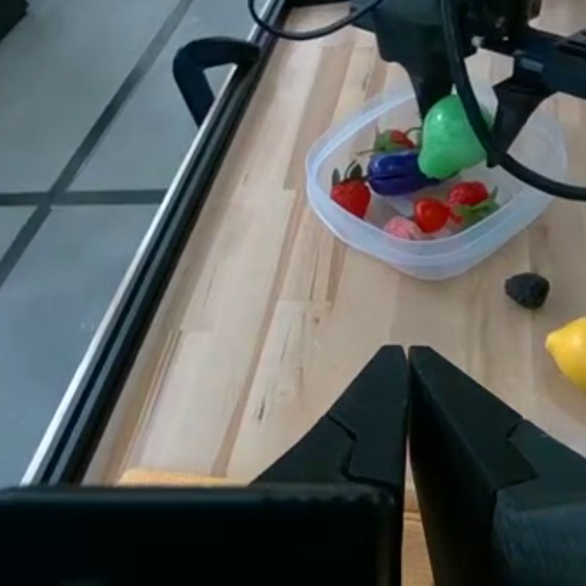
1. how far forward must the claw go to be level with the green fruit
303 mm
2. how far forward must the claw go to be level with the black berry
249 mm
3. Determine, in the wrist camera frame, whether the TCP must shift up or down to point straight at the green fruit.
up
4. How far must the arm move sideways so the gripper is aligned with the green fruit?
50 mm to the right
